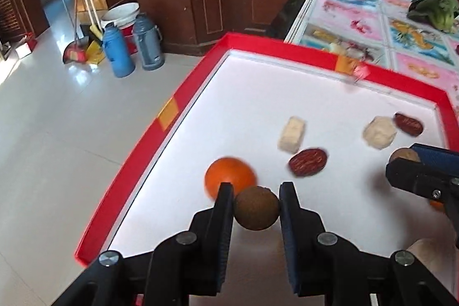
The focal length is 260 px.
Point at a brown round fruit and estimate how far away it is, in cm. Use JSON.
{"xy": [256, 216], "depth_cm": 10.4}
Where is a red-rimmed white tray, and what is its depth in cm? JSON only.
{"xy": [174, 111], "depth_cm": 20.6}
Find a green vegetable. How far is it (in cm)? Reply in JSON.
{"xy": [438, 11], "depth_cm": 38.2}
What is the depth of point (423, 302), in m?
0.047
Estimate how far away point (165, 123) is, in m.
0.196
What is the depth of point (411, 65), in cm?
31.2
